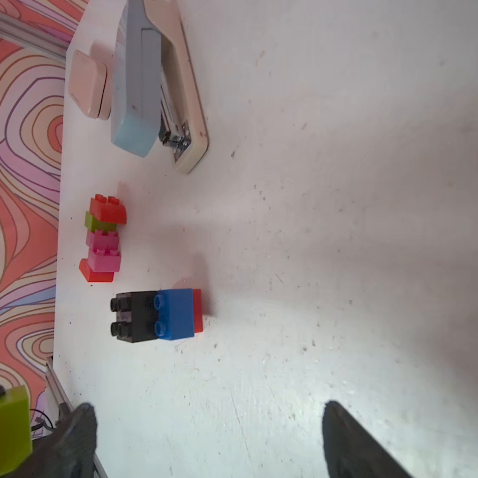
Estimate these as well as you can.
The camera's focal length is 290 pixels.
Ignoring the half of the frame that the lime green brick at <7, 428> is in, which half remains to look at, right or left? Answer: right
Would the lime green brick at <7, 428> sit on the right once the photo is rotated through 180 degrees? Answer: yes
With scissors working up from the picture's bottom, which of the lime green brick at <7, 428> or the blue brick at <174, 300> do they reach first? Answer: the lime green brick
